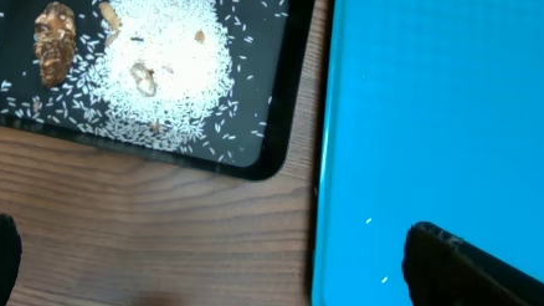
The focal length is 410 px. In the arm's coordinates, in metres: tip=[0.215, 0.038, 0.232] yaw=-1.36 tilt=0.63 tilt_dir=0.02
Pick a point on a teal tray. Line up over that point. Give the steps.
Teal tray: at (462, 132)
Where the gripper would land: (172, 183)
Error right in the picture: about 0.265 m
Error up in the picture: about 0.045 m
Picture right, in the arm's axes = (cos(yaw), sin(yaw)) = (cos(-1.36), sin(-1.36)) = (0.209, -0.978)
Picture up, in the arm's axes = (-sin(yaw), cos(yaw)) = (0.978, 0.209)
Move = error right * picture right + error up * picture up = 0.265 * (0.209, -0.978) + 0.045 * (0.978, 0.209) = (0.099, -0.250) m
Target = tip + move = (0.215, 0.038) + (0.099, -0.250) = (0.314, -0.212) m
Distance to move = sqrt(0.099^2 + (-0.250)^2) = 0.269 m
Lined up before the move (within 0.02 m)? 0.269 >= 0.02, so no
